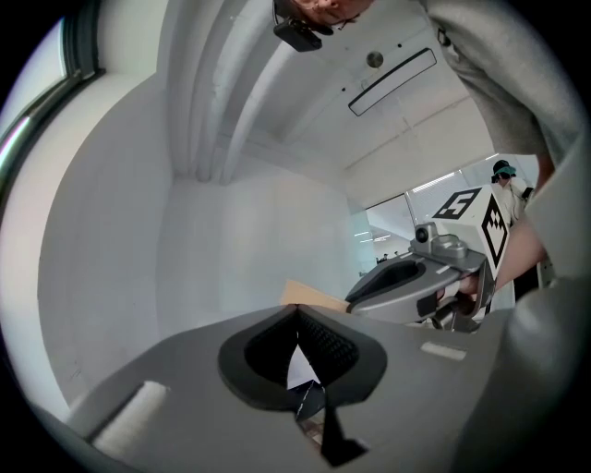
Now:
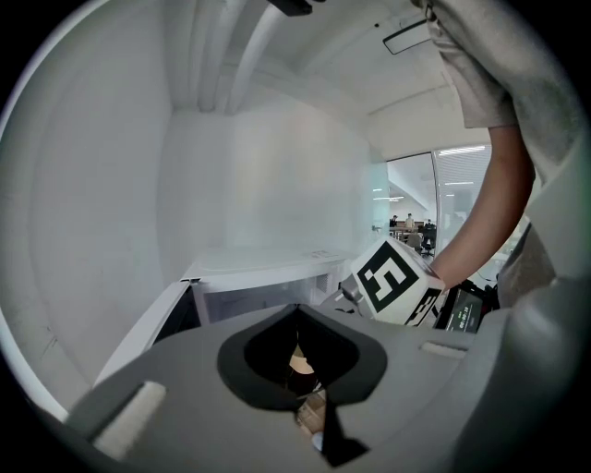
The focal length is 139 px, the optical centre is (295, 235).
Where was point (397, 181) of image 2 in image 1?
[378, 223]
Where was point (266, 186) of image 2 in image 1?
[255, 247]
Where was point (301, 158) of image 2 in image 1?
[286, 220]
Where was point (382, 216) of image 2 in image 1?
[369, 258]
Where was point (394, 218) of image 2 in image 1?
[385, 256]
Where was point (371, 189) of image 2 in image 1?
[353, 236]
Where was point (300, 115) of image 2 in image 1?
[283, 180]
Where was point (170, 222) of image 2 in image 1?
[168, 279]
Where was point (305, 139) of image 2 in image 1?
[288, 202]
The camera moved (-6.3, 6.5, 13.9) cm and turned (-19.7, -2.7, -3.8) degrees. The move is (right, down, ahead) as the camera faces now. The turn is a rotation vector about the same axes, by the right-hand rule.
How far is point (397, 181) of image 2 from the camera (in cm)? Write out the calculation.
Same point in image 1: (378, 223)
Lens distortion: too large to triangulate
Estimated depth ~ 271.7 cm
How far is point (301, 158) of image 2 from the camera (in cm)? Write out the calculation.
Same point in image 1: (286, 220)
Lens distortion: too large to triangulate
Estimated depth ~ 123.2 cm
